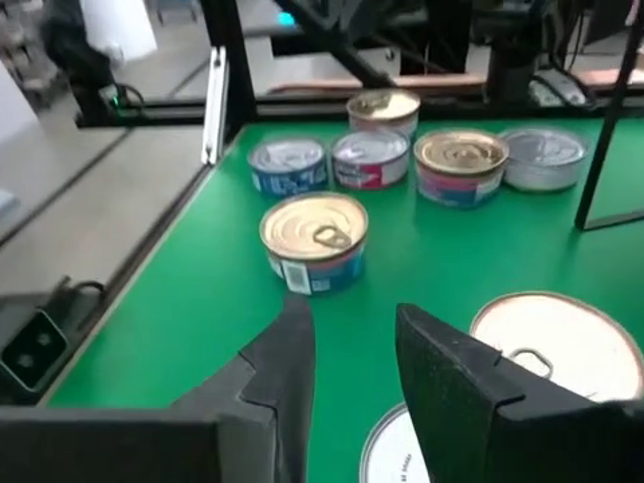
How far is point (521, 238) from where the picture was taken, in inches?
15.1 in
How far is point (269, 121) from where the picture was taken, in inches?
25.7 in
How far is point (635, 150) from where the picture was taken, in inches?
18.8 in
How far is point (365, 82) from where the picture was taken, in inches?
22.7 in
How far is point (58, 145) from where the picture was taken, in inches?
101.5 in
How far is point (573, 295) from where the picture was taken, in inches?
12.7 in
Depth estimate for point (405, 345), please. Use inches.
3.6 in
